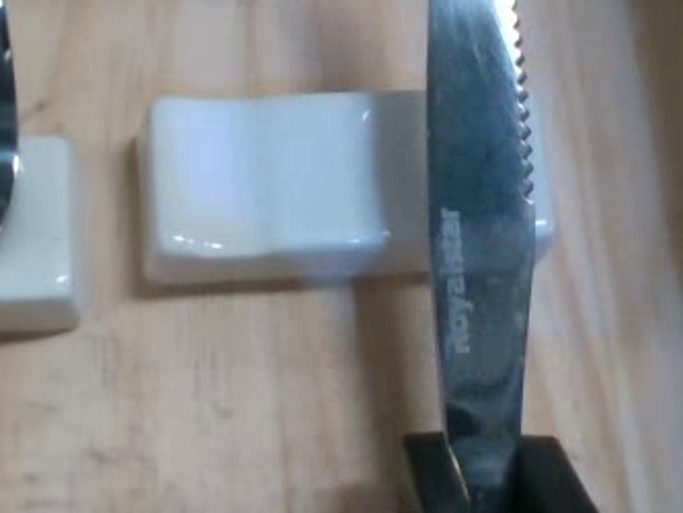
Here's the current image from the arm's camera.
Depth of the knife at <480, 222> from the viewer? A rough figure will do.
The knife at <480, 222> sits about 18 cm away.
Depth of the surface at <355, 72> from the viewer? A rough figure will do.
The surface at <355, 72> sits about 25 cm away.
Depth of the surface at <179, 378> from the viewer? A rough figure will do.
The surface at <179, 378> sits about 22 cm away.
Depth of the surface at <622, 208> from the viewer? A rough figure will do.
The surface at <622, 208> sits about 25 cm away.
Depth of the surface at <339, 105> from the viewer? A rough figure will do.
The surface at <339, 105> sits about 23 cm away.
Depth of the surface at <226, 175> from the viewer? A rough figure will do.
The surface at <226, 175> sits about 22 cm away.
